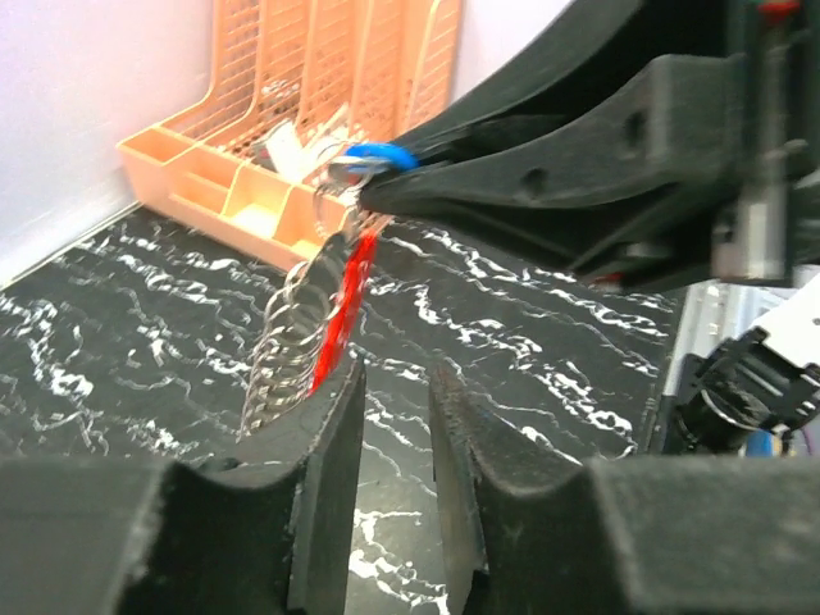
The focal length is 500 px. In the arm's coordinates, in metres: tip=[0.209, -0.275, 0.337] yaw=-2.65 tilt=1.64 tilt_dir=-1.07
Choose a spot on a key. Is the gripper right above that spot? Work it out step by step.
Key: pixel (381, 156)
Going straight down, the gripper lands: below the image
Offset right in the image: about -0.008 m
Offset up in the image: about 0.054 m
Image right, in the arm's axes = (cos(yaw), sin(yaw)) = (cos(-2.65), sin(-2.65)) = (-0.882, -0.472)
Image up, in the arm's axes = (-sin(yaw), cos(yaw)) = (0.472, -0.882)
Move = offset right * image right + offset up * image up = -0.008 * (-0.882, -0.472) + 0.054 * (0.472, -0.882) = (0.033, -0.044) m
Target = tip + move = (0.209, -0.275) + (0.033, -0.044) = (0.242, -0.319) m
Distance to move = sqrt(0.033^2 + (-0.044)^2) = 0.055 m
Lined up (within 0.02 m)? 0.055 >= 0.02, so no
